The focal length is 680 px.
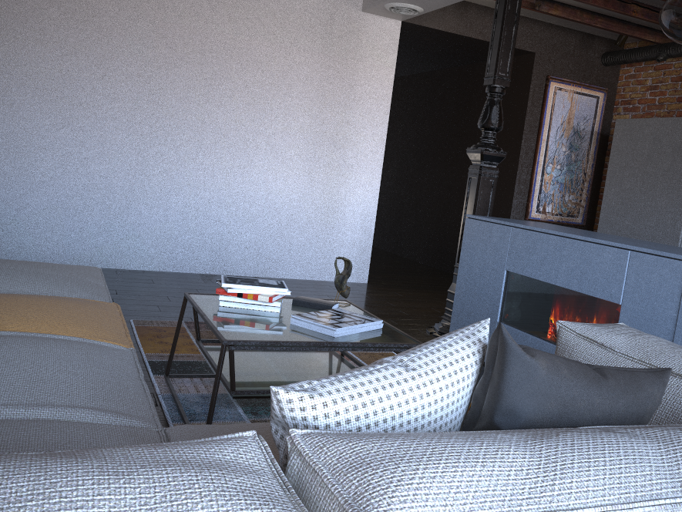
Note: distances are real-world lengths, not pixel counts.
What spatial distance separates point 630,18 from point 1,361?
20.2ft

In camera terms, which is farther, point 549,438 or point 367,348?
point 367,348

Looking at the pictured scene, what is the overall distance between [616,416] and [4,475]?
3.19 feet

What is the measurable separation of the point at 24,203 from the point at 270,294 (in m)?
3.31

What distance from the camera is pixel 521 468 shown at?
865 millimetres

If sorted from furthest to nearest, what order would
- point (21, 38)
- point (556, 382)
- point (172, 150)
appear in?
1. point (172, 150)
2. point (21, 38)
3. point (556, 382)

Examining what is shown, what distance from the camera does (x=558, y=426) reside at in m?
1.15

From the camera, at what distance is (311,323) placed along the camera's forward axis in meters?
2.55

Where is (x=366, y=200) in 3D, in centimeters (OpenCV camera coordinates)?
(24, -52, 631)

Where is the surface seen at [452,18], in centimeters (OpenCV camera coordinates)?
(104, -221, 634)

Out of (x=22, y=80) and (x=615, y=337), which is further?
(x=22, y=80)

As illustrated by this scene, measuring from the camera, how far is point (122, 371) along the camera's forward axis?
191 centimetres

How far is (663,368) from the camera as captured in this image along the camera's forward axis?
1.34 metres

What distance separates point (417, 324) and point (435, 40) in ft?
10.8

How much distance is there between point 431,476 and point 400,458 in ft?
0.15

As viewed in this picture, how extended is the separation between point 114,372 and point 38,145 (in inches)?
154

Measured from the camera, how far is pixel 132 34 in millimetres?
5352

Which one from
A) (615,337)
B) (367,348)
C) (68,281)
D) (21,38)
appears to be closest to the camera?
(615,337)

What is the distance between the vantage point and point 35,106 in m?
5.18

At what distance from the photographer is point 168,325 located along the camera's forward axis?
395cm

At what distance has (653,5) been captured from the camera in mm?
5697

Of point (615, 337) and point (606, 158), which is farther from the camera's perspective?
point (606, 158)

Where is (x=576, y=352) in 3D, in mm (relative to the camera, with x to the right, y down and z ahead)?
(657, 267, 1885)
